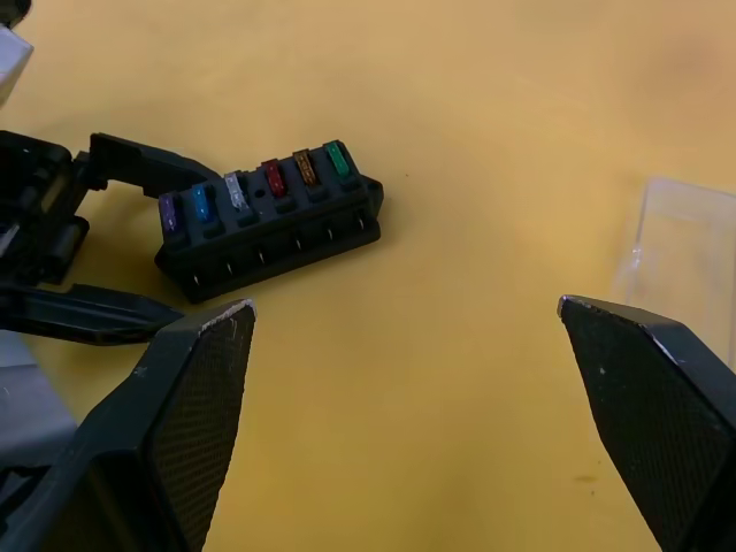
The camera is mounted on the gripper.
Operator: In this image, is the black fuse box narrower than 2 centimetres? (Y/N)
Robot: N
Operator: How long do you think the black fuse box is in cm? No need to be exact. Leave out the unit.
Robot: 11
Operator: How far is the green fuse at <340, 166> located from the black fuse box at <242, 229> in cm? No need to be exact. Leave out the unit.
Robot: 5
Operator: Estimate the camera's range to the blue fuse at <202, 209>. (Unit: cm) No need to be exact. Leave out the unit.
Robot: 20
